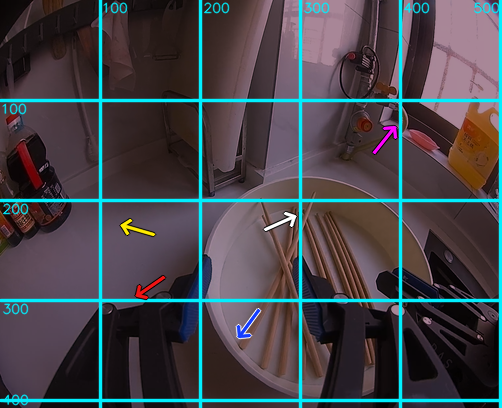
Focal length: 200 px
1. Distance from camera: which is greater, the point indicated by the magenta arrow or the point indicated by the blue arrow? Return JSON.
{"result": "point indicated by the magenta arrow"}
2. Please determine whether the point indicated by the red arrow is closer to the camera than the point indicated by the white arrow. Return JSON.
{"result": true}
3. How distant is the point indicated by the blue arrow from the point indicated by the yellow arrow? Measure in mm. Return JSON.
{"result_mm": 273}
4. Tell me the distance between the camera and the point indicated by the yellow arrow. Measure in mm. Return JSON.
{"result_mm": 305}
